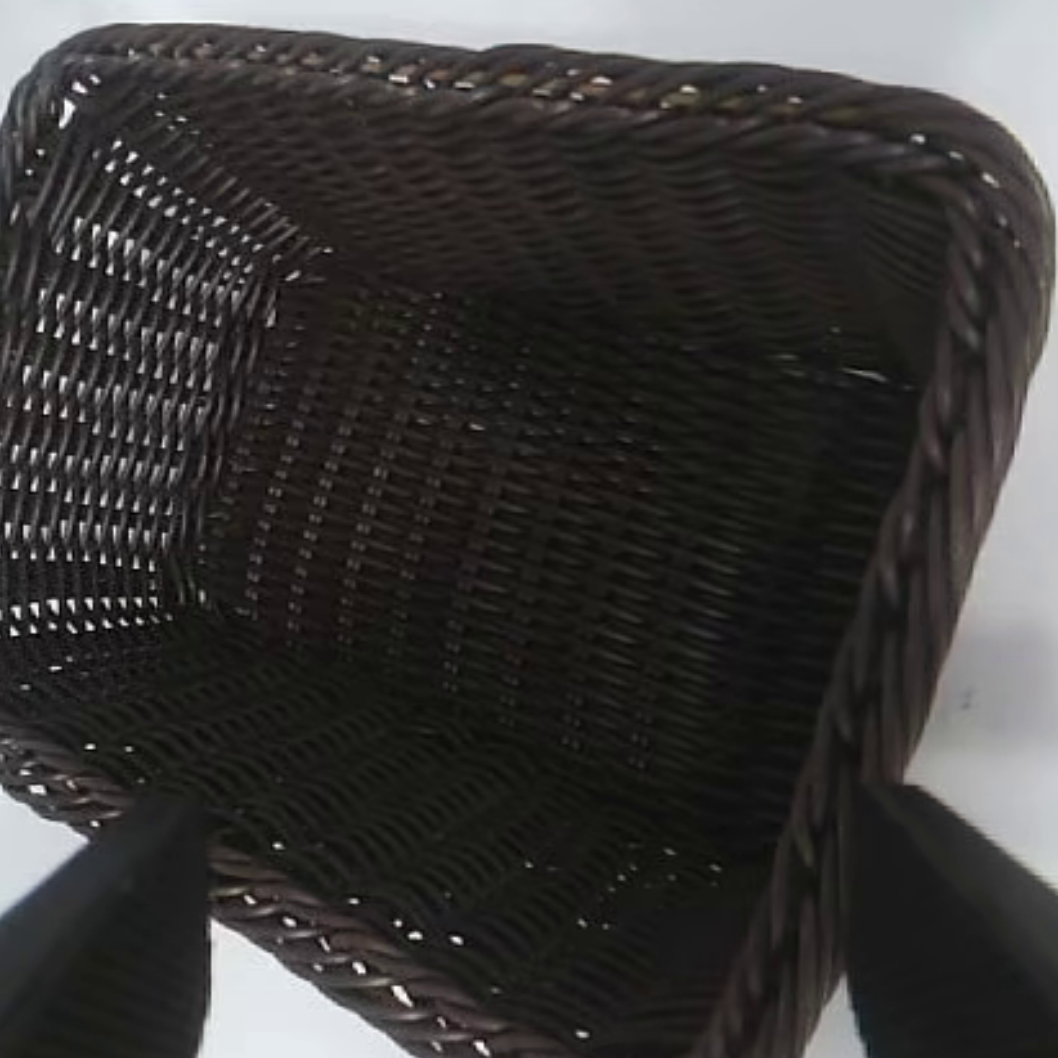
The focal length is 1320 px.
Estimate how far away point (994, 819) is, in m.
0.28
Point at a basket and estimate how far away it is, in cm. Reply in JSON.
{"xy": [449, 464], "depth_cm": 37.8}
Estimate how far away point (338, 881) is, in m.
0.27
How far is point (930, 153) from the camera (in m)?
0.21
